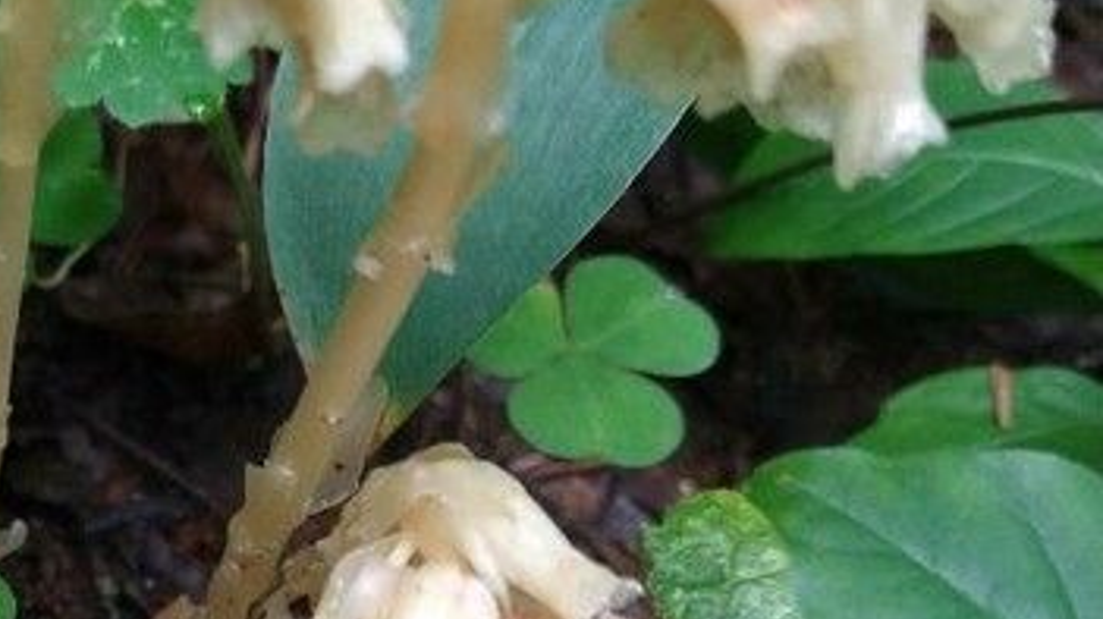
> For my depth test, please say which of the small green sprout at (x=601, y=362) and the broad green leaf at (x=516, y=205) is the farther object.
the small green sprout
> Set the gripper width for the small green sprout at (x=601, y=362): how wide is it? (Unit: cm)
~2.6 cm
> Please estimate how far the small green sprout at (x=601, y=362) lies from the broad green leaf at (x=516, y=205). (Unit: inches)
~2.3 in
